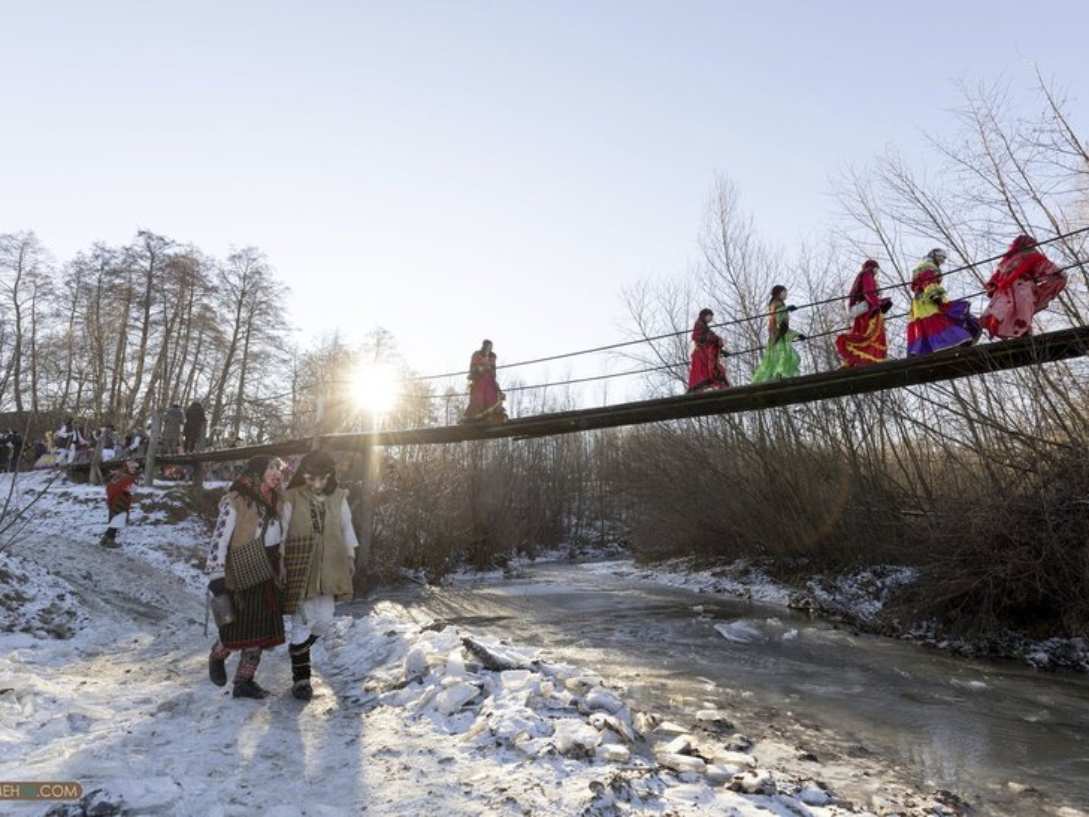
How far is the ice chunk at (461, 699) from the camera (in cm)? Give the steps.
Endpoints: (435, 710), (483, 685)
Actual size ≈ 39.8 cm
Apparent size = sqrt((483 - 435)^2 + (710 - 685)^2) = 54 px
Focal length ≈ 670 px
Depth = focal length * actual size / apparent size = 670 * 39.8 / 54 = 493.8 cm
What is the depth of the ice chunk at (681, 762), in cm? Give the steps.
Endpoints: (656, 760), (706, 766)
Actual size ≈ 30.9 cm
Apparent size = sqrt((706 - 656)^2 + (766 - 760)^2) = 50 px
Depth = focal length * actual size / apparent size = 670 * 30.9 / 50 = 414.1 cm
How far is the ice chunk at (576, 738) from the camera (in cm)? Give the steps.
Endpoints: (551, 738), (601, 738)
Actual size ≈ 30.5 cm
Apparent size = 601 - 551 = 50 px
Depth = focal length * actual size / apparent size = 670 * 30.5 / 50 = 408.7 cm
